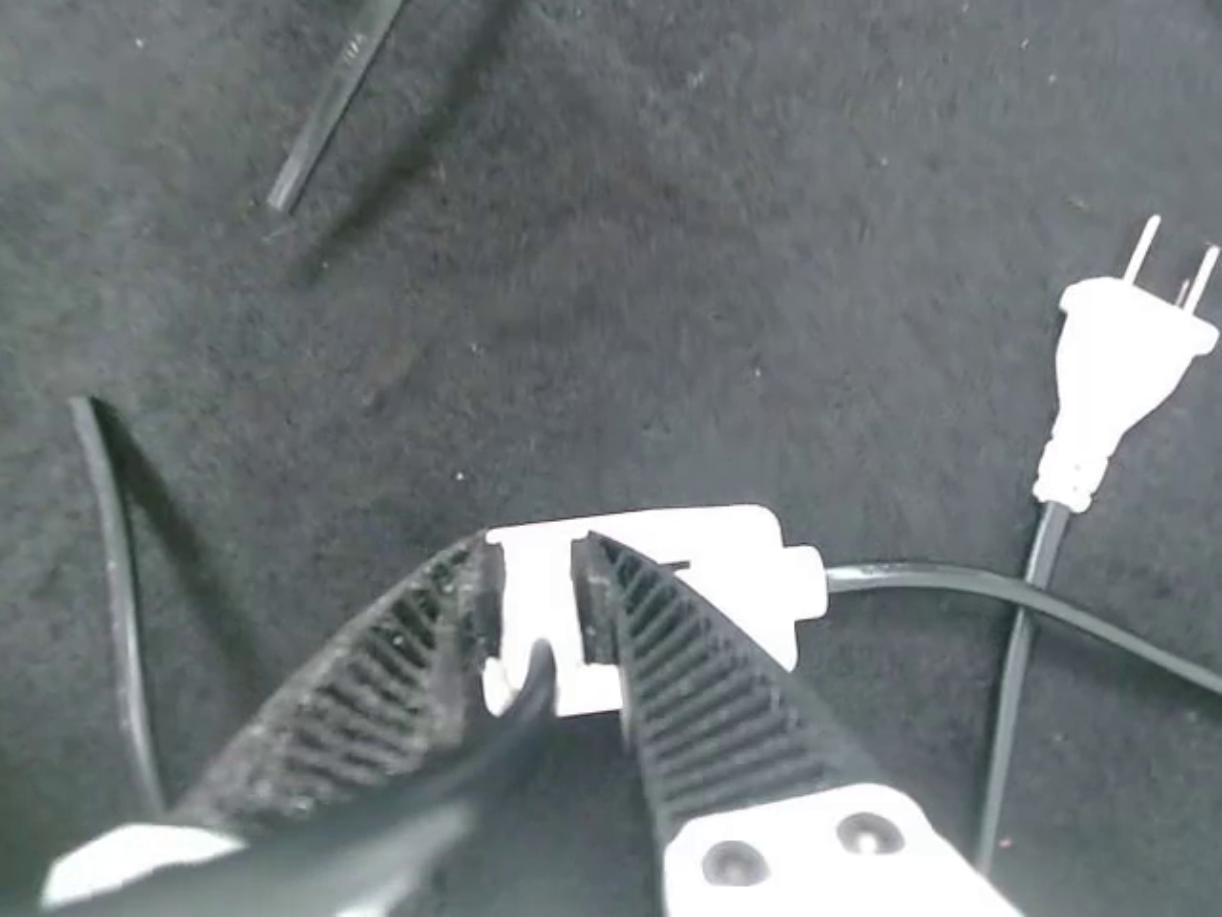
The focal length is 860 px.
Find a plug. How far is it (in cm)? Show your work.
Position in the image: (1131, 342)
Endpoints: (1066, 325), (1163, 400)
Span in the image = √((1163 - 1066)² + (400 - 325)²) = 123 px
True span ≈ 2.1 cm
Distance from the camera = focal length × true span / span in the image = 860 × 2.1 / 123 = 14.7 cm
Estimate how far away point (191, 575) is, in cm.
14.6
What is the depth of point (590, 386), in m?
0.153
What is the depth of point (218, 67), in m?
0.156
